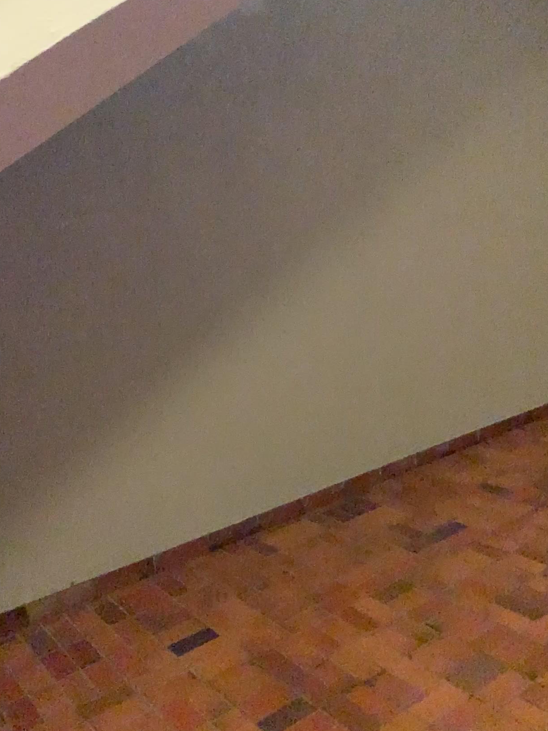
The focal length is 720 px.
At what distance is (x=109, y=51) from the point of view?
1442 millimetres

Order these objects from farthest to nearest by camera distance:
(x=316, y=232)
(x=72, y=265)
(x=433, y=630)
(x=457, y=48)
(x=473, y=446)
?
(x=473, y=446), (x=457, y=48), (x=316, y=232), (x=72, y=265), (x=433, y=630)

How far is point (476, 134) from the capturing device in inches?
177

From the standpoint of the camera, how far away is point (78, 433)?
3.17m

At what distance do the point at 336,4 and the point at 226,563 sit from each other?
289 cm

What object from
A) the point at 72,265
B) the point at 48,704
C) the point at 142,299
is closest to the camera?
the point at 48,704

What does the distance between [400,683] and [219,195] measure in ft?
7.47

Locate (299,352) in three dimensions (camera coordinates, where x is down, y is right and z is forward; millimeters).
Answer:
(-68, 138, 3865)

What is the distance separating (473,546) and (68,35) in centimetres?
281

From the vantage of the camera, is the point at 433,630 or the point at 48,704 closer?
the point at 48,704

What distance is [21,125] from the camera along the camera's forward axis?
145 cm

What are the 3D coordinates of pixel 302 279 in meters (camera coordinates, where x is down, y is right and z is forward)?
(-0.46, 0.15, 3.82)

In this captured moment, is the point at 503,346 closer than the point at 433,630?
No

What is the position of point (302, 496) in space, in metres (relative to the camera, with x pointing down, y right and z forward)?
(0.74, 0.16, 4.02)

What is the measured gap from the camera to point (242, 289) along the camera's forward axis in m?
3.61

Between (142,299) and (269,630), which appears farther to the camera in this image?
(142,299)

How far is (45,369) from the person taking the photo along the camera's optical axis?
3.04 metres

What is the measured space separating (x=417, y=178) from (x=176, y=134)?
160 cm

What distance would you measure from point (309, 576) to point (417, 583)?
1.56 feet

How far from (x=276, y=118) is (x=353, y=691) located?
8.65 ft

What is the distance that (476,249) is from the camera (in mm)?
4623

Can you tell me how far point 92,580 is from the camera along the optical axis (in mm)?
3303

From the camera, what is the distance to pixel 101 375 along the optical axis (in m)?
3.21
